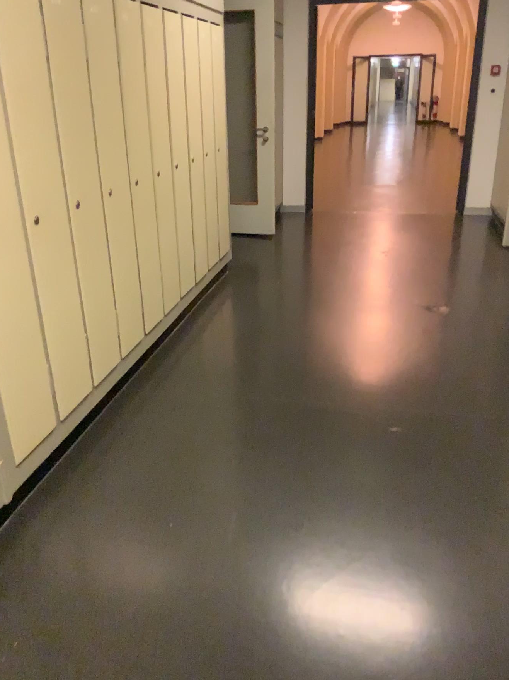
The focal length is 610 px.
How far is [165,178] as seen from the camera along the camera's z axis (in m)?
3.39

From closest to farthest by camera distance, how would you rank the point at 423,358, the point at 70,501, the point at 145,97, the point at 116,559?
the point at 116,559 < the point at 70,501 < the point at 145,97 < the point at 423,358

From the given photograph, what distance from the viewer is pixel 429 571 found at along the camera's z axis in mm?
1895

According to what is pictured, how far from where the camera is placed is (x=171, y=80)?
3371 millimetres

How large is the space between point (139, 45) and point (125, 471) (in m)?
1.98

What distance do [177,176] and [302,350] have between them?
125cm

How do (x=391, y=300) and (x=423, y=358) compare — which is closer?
(x=423, y=358)

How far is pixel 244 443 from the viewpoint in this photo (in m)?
2.60

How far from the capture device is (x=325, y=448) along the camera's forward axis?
255cm

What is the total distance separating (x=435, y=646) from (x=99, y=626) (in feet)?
3.03

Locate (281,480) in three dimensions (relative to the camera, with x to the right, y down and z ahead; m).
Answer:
(0.10, 0.54, 2.35)

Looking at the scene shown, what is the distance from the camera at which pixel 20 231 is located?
205cm

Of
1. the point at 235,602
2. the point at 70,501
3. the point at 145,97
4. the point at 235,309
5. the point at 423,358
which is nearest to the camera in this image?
the point at 235,602

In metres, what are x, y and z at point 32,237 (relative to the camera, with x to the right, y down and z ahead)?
(-0.77, -0.36, 2.12)

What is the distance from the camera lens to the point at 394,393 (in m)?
2.99

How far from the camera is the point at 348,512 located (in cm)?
216

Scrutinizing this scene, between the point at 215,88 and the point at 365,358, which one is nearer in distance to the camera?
the point at 365,358

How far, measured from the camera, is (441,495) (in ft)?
7.35

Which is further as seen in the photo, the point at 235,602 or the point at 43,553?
the point at 43,553

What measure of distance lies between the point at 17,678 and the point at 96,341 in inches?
56.3

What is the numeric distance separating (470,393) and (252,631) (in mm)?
1743

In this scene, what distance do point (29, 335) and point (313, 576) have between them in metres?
1.25

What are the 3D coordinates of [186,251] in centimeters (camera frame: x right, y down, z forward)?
(-43, -55, 384)
